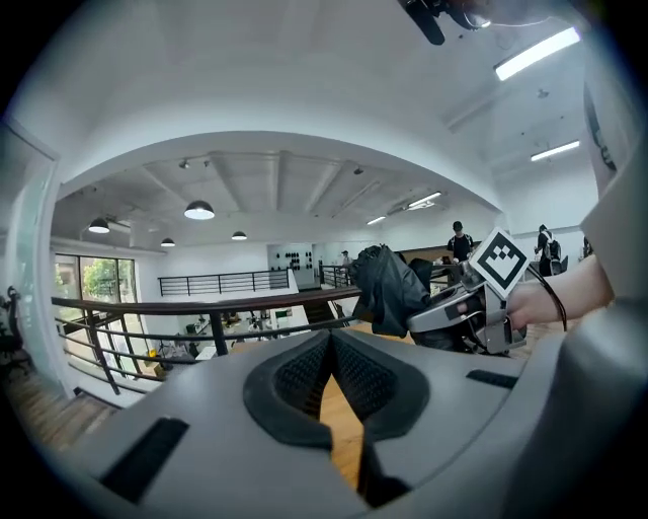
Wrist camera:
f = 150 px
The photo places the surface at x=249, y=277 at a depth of 630 cm.
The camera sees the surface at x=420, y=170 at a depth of 147 cm.
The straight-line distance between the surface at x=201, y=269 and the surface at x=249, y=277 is 217 cm.
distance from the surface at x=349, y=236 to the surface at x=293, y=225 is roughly 287 cm
